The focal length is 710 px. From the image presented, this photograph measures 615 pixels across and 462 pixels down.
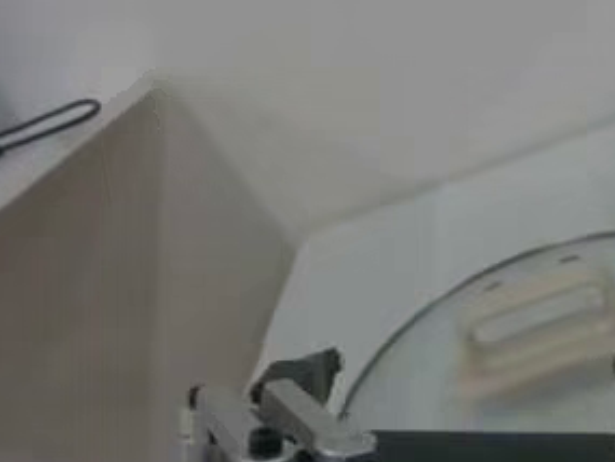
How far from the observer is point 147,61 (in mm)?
678

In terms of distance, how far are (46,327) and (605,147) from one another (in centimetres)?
60.4

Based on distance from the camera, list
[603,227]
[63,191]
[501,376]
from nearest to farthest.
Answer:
[501,376], [603,227], [63,191]

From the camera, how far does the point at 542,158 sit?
0.617 m

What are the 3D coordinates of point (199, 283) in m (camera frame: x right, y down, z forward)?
(-0.107, 0.054, 0.777)

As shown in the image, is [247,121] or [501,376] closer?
[501,376]

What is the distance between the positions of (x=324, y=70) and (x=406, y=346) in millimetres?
290

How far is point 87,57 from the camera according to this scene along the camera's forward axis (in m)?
0.687

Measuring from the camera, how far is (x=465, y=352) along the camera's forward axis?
1.216 ft

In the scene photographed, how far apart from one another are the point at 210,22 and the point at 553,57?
308 millimetres

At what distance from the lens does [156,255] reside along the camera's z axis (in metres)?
0.767

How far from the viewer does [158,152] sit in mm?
715

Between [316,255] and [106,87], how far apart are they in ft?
0.817

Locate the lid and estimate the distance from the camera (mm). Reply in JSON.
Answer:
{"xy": [588, 331], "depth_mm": 342}

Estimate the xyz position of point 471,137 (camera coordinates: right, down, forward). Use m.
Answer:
(0.154, -0.088, 0.651)

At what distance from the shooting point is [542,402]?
36.7cm

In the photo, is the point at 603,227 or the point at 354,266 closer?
the point at 603,227

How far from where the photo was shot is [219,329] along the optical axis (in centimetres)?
79.9
